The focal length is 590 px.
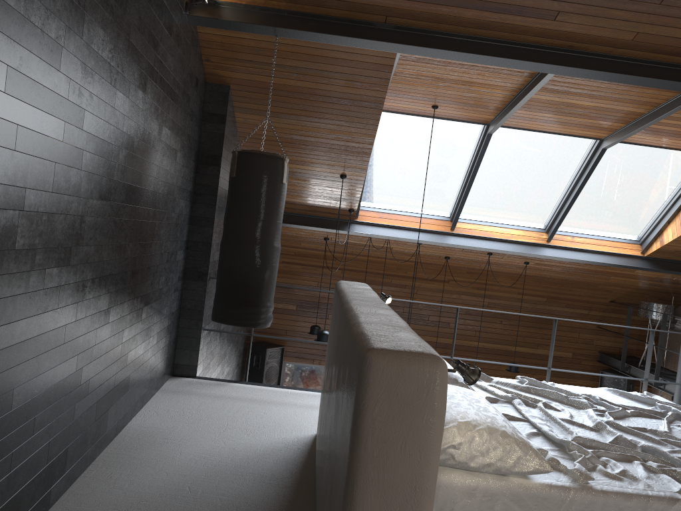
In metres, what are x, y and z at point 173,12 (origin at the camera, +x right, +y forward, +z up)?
(-1.08, 3.82, 1.56)

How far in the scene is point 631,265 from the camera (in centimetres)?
786

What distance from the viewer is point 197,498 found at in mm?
2989

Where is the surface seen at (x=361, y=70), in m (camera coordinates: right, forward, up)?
(0.17, 4.87, 1.51)

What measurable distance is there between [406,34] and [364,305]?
2.55 meters

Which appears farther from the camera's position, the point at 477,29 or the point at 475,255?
the point at 475,255

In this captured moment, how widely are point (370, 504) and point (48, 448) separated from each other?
5.63 ft

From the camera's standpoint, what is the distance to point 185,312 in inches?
208

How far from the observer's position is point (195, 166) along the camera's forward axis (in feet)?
17.1

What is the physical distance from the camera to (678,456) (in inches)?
100

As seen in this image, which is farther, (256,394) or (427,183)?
(427,183)

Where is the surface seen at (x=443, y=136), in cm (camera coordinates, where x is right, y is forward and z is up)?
(120, 691, 138)

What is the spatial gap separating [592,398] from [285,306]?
6961 millimetres

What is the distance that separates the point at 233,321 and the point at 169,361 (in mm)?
1198

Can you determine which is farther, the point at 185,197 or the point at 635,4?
the point at 185,197

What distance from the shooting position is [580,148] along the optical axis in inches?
272

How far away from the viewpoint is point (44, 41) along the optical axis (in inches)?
83.3

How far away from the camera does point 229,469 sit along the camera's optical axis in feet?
11.1

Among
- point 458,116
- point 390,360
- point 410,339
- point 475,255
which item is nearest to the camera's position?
point 390,360

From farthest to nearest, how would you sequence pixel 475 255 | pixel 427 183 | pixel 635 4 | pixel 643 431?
pixel 475 255 > pixel 427 183 > pixel 635 4 > pixel 643 431

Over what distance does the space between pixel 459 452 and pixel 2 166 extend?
1.83 meters

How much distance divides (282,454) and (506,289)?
682 cm

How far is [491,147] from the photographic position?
6989 millimetres
